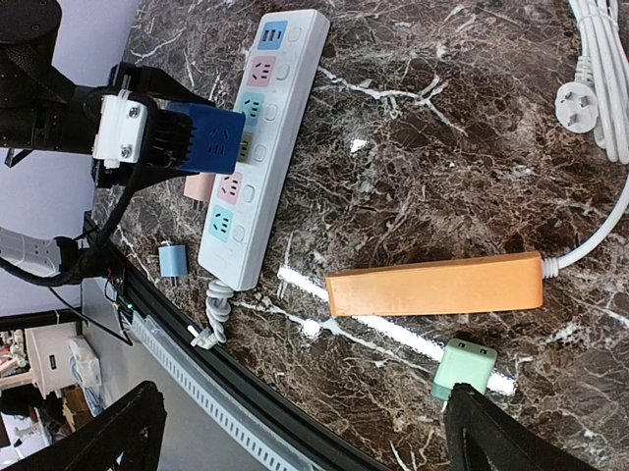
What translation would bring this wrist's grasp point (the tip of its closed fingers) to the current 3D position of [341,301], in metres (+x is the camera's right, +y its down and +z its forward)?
(0.027, -0.003, 0.154)

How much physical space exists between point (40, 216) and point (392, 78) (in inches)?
32.32

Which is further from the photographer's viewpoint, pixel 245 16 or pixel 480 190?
pixel 245 16

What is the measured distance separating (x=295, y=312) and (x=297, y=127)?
0.187m

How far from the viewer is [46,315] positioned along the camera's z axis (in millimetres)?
722

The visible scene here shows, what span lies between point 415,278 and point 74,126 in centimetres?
27.0

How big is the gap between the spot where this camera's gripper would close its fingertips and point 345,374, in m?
0.229

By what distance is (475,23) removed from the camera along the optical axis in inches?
8.55

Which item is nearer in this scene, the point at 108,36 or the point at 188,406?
the point at 188,406

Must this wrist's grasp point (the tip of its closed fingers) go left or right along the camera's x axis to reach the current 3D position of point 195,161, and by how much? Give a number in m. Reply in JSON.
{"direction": "left", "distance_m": 0.096}

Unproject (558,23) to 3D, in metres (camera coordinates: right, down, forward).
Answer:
(0.200, -0.168, 0.175)

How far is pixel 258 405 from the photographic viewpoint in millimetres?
375

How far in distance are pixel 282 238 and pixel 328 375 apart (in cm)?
14.6

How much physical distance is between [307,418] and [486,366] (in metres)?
0.210

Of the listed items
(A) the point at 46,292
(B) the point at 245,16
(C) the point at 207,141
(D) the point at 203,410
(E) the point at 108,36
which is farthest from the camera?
(A) the point at 46,292

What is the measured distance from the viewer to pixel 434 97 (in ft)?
0.806

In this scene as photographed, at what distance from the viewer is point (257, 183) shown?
32.1 centimetres

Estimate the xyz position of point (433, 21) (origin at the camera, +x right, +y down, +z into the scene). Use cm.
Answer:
(11.3, -18.8, 23.8)

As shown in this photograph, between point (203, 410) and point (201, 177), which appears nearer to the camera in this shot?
point (201, 177)

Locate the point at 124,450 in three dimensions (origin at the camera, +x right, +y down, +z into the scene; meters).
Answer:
(-0.048, 0.057, 0.068)

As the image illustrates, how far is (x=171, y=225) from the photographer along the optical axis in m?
0.473

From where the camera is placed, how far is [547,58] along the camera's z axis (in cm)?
18.6

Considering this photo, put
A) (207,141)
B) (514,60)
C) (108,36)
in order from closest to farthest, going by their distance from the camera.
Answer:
(514,60), (207,141), (108,36)

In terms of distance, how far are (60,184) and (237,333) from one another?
0.627 meters

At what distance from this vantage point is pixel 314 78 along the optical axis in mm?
315

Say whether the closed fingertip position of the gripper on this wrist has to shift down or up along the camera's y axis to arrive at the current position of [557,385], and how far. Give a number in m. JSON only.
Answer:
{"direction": "down", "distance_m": 0.062}

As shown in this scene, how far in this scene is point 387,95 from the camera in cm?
27.0
